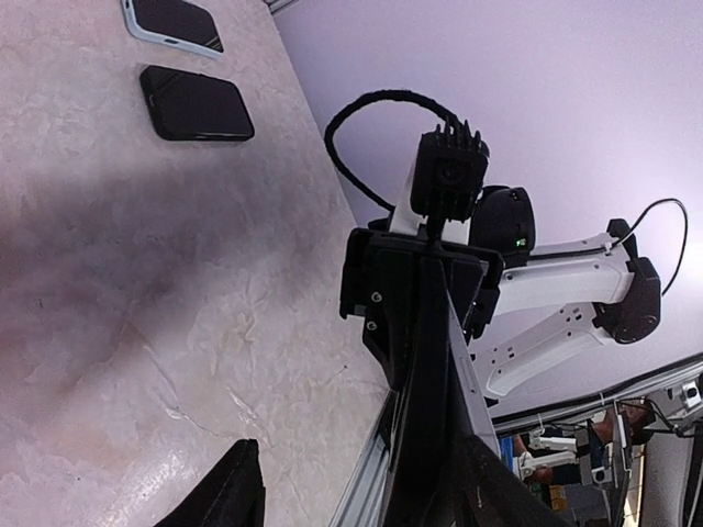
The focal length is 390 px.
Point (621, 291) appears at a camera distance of 14.5 in.
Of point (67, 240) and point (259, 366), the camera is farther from point (259, 366).
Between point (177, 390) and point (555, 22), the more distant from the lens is point (555, 22).
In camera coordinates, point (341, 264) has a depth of 22.2 in.
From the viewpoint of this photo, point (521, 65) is 23.0 in away.
